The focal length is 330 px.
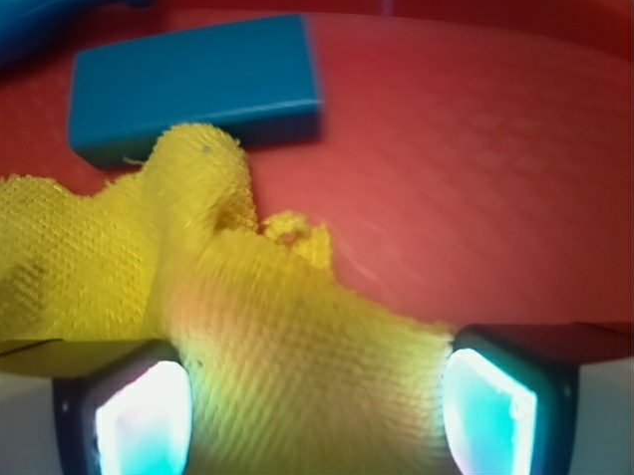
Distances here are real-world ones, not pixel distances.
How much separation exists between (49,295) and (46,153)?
4.4cm

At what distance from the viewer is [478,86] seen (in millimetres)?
93

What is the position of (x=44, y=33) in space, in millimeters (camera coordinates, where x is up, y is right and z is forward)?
(63, -83, 87)

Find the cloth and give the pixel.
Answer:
(297, 336)

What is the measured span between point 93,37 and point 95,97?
1.48 inches

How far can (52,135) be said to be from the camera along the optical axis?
88 mm

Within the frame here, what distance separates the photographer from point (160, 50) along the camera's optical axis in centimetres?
7.9

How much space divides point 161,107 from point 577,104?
0.384 feet

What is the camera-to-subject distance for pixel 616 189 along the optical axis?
0.294 feet

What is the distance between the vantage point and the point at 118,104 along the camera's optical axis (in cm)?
7.5

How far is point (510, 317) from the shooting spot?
0.268 feet

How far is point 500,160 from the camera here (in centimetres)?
8.8

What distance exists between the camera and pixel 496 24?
9.7 centimetres

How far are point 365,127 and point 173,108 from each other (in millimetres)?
49

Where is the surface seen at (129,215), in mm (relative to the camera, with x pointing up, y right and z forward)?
(5, -46, 77)

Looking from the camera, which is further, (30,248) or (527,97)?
(527,97)
